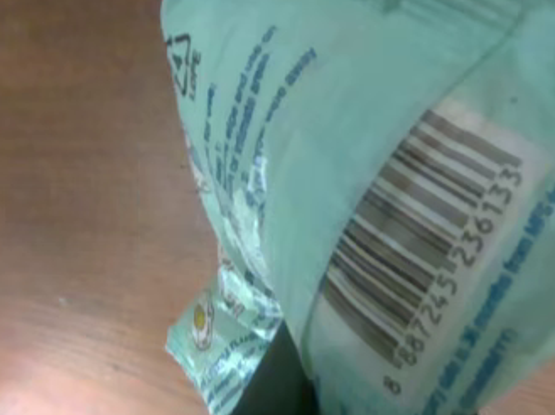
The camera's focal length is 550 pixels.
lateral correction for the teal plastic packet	right
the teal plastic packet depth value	0.06 m
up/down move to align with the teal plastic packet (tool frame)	0.04 m up
